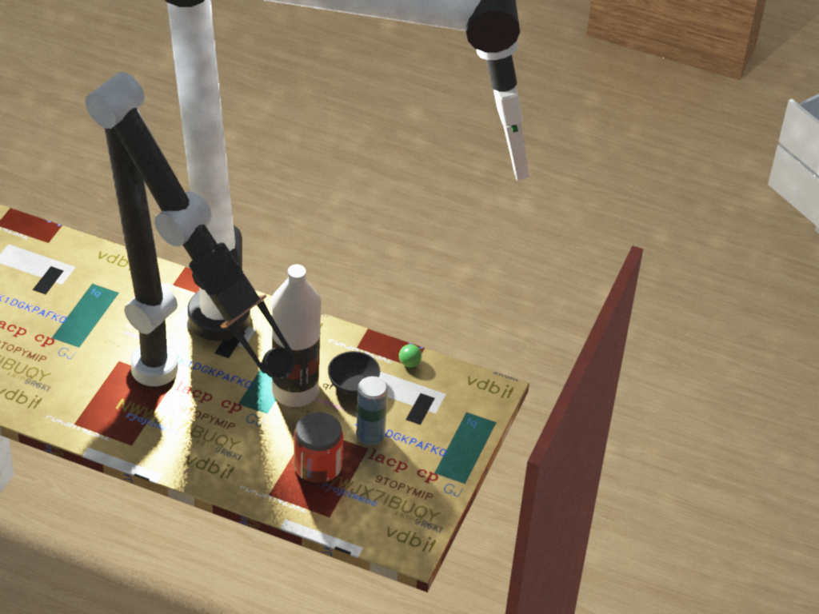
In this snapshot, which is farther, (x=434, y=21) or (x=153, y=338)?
(x=153, y=338)

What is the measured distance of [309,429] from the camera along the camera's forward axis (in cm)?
352.9

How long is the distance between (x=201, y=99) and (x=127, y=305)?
427 millimetres

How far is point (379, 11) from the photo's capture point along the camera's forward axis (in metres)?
3.326

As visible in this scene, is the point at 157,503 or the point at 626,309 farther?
the point at 157,503

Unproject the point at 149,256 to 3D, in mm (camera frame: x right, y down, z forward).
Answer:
(-453, -88, 3513)

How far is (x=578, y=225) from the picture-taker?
5.382 m

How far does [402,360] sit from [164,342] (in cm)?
44.4

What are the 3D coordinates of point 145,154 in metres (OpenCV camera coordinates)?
(-0.436, -0.251, 3.327)

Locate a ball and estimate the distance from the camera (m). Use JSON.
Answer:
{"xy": [410, 356], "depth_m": 3.748}

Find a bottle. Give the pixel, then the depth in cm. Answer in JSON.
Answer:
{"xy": [300, 336], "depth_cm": 356.2}

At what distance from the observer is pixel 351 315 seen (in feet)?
16.772

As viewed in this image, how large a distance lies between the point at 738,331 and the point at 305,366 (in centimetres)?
183.2

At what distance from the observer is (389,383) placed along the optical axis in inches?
147.60

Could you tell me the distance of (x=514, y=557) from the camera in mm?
3280

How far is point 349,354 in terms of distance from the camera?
374.8 centimetres

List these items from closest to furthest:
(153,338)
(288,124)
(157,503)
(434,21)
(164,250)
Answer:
(434,21)
(153,338)
(157,503)
(164,250)
(288,124)

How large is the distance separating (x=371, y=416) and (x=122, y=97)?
734 mm

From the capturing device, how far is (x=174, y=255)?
5.228 m
